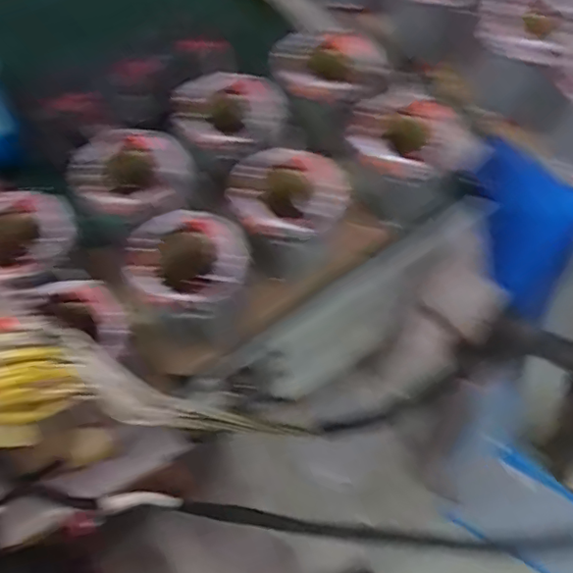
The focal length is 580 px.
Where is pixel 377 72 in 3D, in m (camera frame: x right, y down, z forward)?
(0.149, -0.352, 0.944)

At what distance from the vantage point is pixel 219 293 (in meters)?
0.75

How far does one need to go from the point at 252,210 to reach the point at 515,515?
986mm

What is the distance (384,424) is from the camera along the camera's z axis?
4.683 feet

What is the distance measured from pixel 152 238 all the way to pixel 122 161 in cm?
16.4

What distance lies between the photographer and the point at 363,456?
145.0cm

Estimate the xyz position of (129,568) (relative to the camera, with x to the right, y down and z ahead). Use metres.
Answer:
(-0.362, 0.648, 1.322)

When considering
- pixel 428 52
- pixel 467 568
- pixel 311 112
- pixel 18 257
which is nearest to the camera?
pixel 18 257

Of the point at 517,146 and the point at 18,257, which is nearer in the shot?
the point at 18,257

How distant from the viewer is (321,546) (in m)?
1.37

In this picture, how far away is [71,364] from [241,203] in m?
0.33

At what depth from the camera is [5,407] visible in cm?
62.7

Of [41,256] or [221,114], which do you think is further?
[221,114]

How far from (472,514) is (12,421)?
1110 mm

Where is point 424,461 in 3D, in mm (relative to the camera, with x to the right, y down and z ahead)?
(339, 431, 1416)

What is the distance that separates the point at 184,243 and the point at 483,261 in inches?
24.14

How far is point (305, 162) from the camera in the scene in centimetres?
84.8

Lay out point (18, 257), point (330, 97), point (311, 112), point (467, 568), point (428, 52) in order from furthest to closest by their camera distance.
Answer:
point (467, 568) > point (428, 52) > point (330, 97) > point (311, 112) > point (18, 257)

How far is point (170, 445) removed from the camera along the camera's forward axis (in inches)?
41.60

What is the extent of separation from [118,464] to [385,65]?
83.7cm

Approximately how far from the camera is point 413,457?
142.3cm

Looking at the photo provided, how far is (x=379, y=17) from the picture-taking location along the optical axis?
1.02m

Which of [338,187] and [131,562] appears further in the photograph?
[131,562]
